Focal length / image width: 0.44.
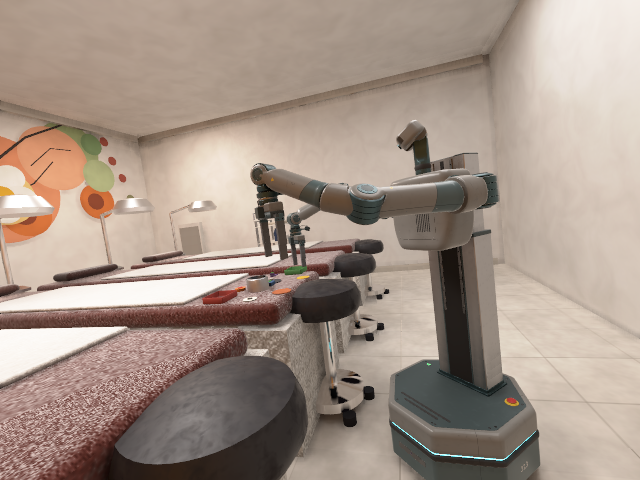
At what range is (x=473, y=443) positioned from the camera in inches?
40.92

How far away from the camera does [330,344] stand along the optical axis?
5.523 feet

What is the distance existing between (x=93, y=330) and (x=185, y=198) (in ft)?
17.212

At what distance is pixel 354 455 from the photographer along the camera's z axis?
52.59 inches

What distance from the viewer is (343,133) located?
5.042 meters

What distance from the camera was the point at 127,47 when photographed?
3.205 metres

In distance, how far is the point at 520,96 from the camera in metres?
3.454

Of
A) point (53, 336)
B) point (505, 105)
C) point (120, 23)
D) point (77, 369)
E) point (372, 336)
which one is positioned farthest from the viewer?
point (505, 105)

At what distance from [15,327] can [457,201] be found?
2.544 meters

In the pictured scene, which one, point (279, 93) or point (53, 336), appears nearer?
point (53, 336)

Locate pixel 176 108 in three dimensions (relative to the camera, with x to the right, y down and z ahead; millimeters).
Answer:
(-2361, -2164, 4919)

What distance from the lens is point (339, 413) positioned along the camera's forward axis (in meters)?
1.629

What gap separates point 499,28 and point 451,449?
4.669 metres

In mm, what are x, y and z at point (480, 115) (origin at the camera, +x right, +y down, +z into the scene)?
(2408, -1868, 4484)

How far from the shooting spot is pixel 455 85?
4.527m

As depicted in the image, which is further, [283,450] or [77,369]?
[77,369]

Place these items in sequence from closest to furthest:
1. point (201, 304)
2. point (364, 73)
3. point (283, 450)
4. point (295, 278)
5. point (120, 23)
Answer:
point (283, 450) → point (201, 304) → point (295, 278) → point (120, 23) → point (364, 73)

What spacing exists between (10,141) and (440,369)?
583.4 centimetres

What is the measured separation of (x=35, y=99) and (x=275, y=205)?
17.056 feet

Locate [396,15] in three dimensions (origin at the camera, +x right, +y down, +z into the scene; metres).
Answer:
(0.827, -2.427, 3.231)

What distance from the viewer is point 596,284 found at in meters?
2.403

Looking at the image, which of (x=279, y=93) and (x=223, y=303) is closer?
(x=223, y=303)

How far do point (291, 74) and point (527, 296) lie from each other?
4053mm
